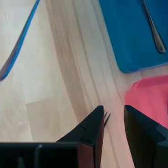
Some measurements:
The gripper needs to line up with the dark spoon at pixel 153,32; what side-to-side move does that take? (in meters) Right by 0.094 m
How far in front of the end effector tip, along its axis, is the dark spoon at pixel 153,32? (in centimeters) 22.5 cm
